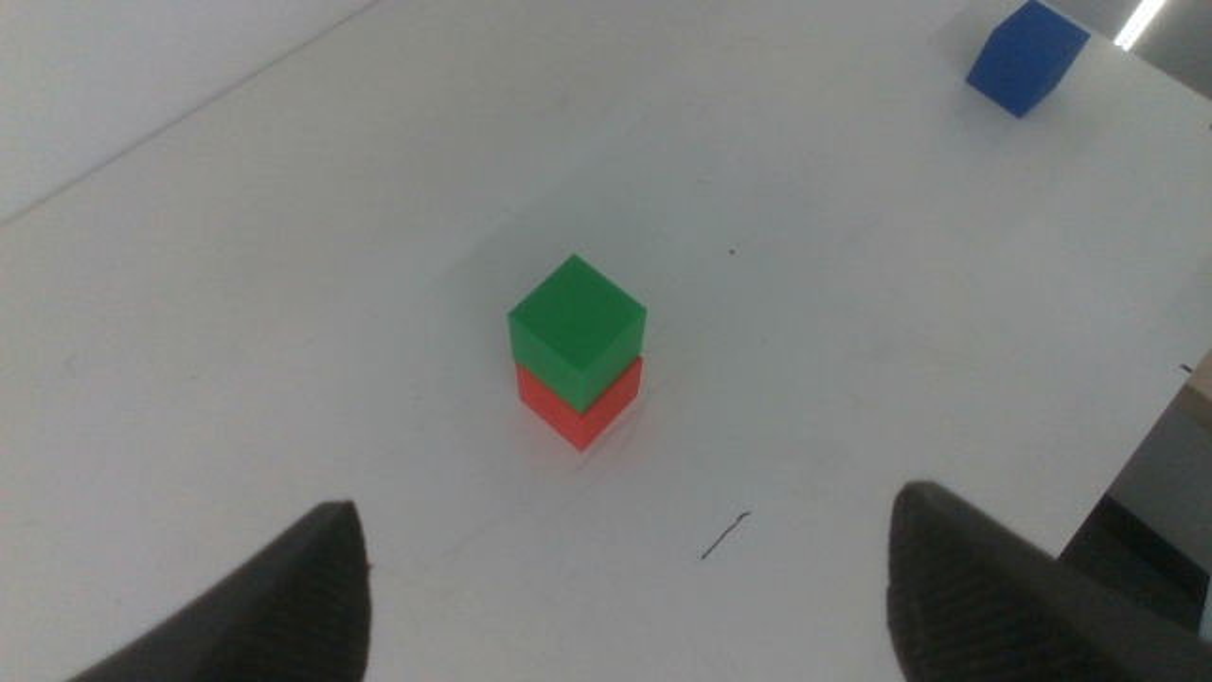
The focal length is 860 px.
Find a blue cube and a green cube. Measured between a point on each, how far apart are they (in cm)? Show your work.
Blue cube: pixel (1036, 40), depth ≈ 59.1 cm
Green cube: pixel (578, 319), depth ≈ 41.7 cm
Gap in the image plane ≈ 36.5 cm
Depth gap = 59.1 − 41.7 = 17.4 cm
Distance = √(gap in the image plane² + depth gap²) = √(36.5² + 17.4²) = 40.4 cm
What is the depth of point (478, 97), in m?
0.66
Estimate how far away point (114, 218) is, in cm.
58.7
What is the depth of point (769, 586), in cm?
46.6
